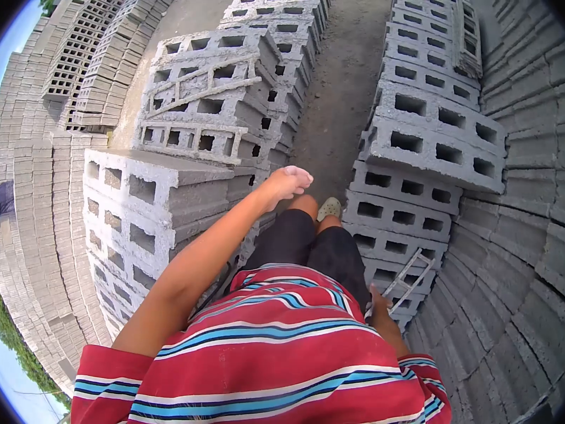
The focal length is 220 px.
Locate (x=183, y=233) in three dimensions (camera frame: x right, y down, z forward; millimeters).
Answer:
(-169, 36, 344)

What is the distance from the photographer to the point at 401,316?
26.62 inches

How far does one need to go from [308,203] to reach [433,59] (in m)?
0.729

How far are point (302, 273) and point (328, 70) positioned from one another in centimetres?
111.0

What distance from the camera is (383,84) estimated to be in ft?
1.337

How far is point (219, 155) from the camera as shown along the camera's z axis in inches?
19.19

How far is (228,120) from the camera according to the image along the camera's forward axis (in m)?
0.477

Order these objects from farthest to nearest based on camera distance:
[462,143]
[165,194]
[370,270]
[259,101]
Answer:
[370,270] → [259,101] → [462,143] → [165,194]

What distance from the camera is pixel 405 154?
1.372 ft

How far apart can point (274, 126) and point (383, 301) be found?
65.8 cm

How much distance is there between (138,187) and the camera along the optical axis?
36.4cm

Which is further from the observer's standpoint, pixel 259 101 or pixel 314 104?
pixel 314 104

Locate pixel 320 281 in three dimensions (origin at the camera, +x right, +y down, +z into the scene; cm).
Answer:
(6.7, 12.2, 36.4)

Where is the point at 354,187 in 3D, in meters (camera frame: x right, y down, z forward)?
(0.226, -0.078, 0.659)

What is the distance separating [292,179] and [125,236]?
355 mm

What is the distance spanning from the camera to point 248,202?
1.096ft

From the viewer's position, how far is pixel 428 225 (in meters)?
0.608

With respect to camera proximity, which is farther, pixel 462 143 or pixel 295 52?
pixel 295 52

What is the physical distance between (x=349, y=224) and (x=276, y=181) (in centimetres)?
39.7

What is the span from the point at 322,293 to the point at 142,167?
0.353m

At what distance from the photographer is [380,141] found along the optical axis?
1.419ft

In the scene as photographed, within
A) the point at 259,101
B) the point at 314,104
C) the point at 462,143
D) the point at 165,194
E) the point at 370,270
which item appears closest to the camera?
the point at 165,194
